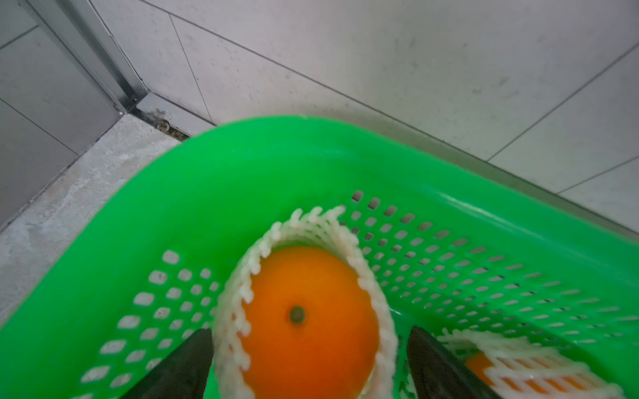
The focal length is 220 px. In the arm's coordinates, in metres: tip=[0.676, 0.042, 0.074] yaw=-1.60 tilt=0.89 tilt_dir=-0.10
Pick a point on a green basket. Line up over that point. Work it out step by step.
Green basket: at (242, 180)
Going straight down, the gripper lands at: (311, 334)
Error right in the picture ≈ -0.030 m
Error up in the picture ≈ 0.051 m
Picture right, in the arm's axes = (cos(yaw), sin(yaw)) = (cos(-1.60), sin(-1.60)) = (-0.029, -1.000)
Picture up, in the arm's axes = (-sin(yaw), cos(yaw)) = (1.000, -0.029)
Move = error right × picture right + error up × picture up = -0.030 × (-0.029, -1.000) + 0.051 × (1.000, -0.029) = (0.052, 0.029) m
Target = tip + move = (0.676, 0.042) + (0.052, 0.029) = (0.728, 0.071) m
Distance to move = √(0.052² + 0.029²) = 0.060 m
Lined up before the move (within 0.02 m)? 0.060 ≥ 0.02, so no
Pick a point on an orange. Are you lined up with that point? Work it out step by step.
Orange: at (303, 321)
Going straight down, the gripper lands at: (311, 334)
Error right in the picture ≈ -0.004 m
Error up in the picture ≈ 0.005 m
Picture right, in the arm's axes = (cos(yaw), sin(yaw)) = (cos(-1.60), sin(-1.60)) = (-0.029, -1.000)
Picture up, in the arm's axes = (-sin(yaw), cos(yaw)) = (1.000, -0.029)
Move = error right × picture right + error up × picture up = -0.004 × (-0.029, -1.000) + 0.005 × (1.000, -0.029) = (0.005, 0.004) m
Target = tip + move = (0.676, 0.042) + (0.005, 0.004) = (0.681, 0.046) m
Distance to move = √(0.005² + 0.004²) = 0.006 m
Lined up (within 0.02 m)? 0.006 < 0.02, so yes
